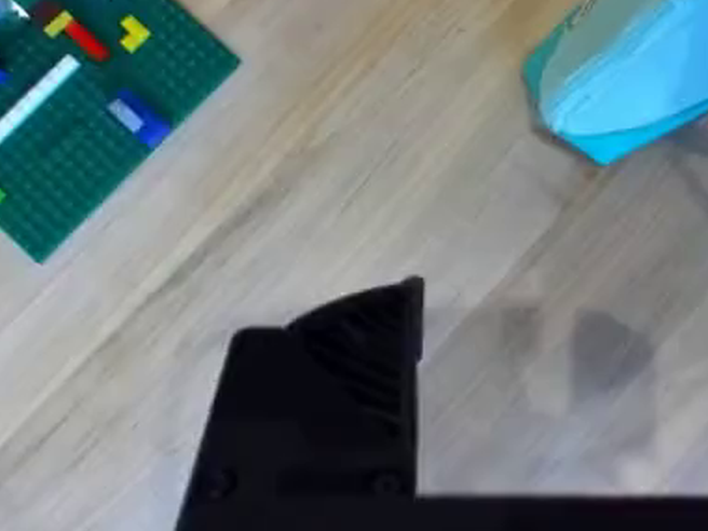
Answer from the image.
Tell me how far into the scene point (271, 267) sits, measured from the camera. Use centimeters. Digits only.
38.8
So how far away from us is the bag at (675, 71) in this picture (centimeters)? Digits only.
32.7
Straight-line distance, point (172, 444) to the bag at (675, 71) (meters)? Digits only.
0.327
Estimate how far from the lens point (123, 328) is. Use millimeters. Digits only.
390
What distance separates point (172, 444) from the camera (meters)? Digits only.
0.378
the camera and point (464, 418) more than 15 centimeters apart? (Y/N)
Y
